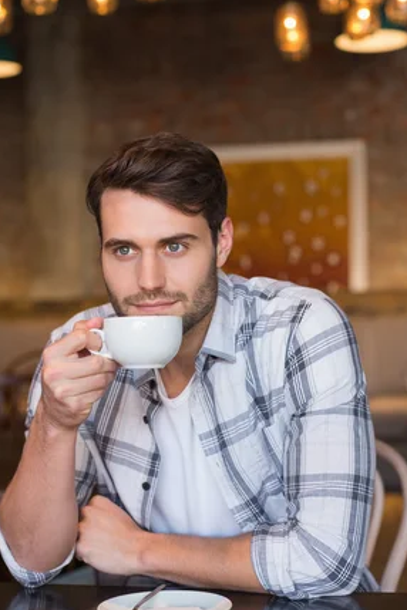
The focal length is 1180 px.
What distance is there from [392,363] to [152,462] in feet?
20.7

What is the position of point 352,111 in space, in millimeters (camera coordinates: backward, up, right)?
(-8254, 1363, 1047)

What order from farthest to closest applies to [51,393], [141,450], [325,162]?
[325,162] > [141,450] > [51,393]

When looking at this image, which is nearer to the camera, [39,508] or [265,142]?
[39,508]

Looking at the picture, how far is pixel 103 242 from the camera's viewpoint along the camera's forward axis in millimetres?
1795

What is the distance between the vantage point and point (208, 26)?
8486 millimetres

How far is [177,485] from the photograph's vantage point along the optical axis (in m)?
1.86

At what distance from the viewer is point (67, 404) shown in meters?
1.59

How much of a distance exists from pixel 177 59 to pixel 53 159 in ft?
3.83

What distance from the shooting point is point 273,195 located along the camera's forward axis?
8.34 m

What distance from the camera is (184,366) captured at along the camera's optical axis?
1.93m

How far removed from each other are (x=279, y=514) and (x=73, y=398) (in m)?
0.44

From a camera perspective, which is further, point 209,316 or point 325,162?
point 325,162

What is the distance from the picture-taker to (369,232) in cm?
826

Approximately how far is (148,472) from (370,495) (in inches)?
13.9

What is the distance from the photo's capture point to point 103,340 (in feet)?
5.03

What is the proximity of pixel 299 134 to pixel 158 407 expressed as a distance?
6.63m

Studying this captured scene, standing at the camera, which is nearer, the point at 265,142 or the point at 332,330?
the point at 332,330

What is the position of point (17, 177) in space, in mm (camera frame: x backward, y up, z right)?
(-8921, 969, -1405)

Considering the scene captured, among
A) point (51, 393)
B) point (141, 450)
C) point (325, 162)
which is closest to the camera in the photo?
point (51, 393)

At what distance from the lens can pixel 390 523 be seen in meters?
6.06

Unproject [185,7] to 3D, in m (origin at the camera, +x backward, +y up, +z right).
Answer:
(-8.52, 2.16, -0.13)

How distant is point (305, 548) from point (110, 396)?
47 cm
